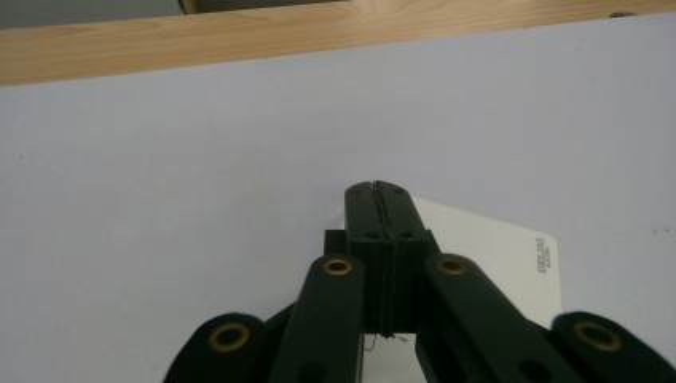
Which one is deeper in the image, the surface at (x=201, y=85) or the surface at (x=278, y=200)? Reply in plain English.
The farther one is the surface at (x=201, y=85).
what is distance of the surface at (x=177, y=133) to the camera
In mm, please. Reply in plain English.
187 mm from the camera.
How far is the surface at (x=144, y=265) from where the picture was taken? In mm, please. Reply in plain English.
It's 146 mm away.
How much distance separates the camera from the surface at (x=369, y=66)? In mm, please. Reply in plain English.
I'd say 229 mm.
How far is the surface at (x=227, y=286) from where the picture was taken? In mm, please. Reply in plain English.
It's roughly 144 mm from the lens.
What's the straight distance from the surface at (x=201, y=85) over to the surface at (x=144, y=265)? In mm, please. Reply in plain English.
~114 mm
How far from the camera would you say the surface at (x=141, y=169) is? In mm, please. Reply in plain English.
About 173 mm.
